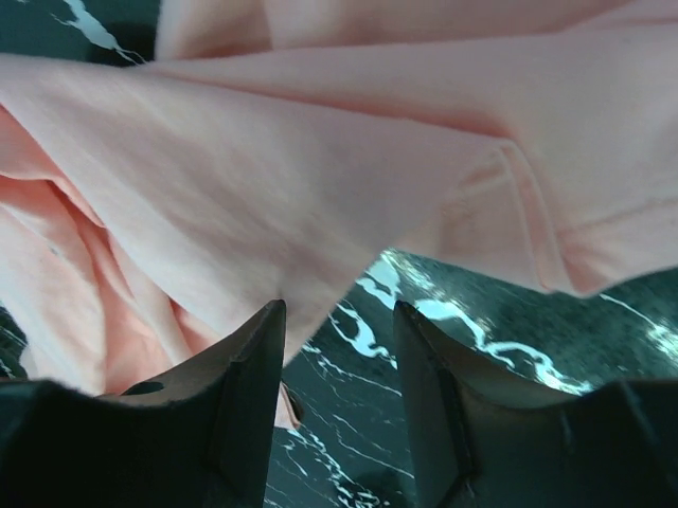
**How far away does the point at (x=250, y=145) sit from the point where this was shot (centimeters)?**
12.8 centimeters.

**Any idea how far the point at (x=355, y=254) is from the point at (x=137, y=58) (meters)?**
0.121 meters.

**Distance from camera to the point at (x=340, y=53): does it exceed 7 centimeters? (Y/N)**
Y.

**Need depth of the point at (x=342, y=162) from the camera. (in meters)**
0.122 meters.

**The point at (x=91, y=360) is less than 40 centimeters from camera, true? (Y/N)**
Y.

